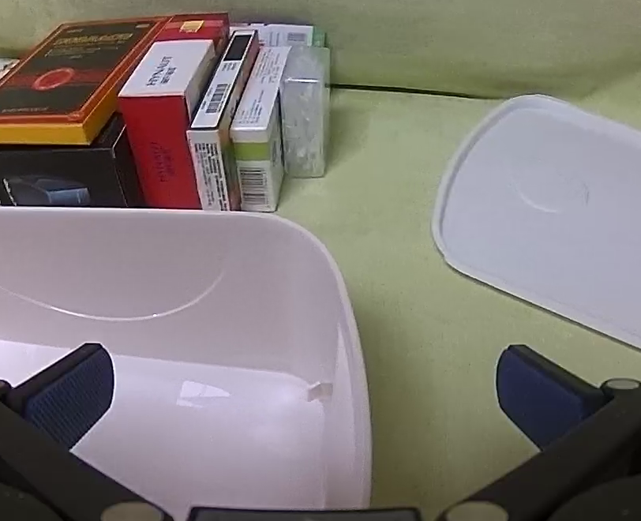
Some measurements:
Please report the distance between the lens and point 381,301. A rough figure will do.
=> 358mm
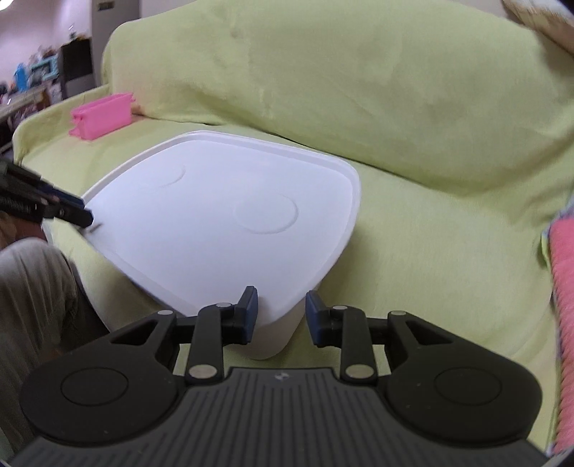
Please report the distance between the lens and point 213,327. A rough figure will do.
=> 83mm
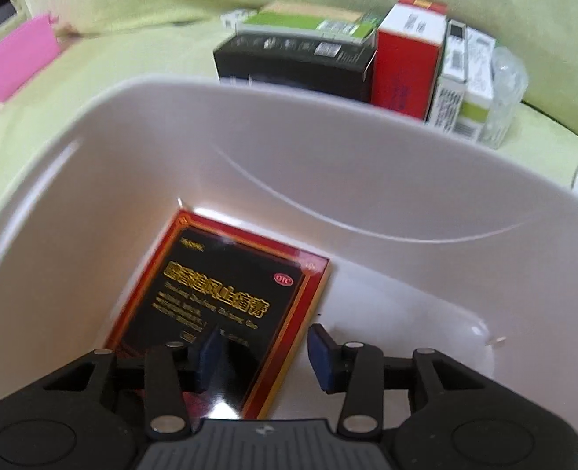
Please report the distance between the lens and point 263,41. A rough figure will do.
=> 234mm
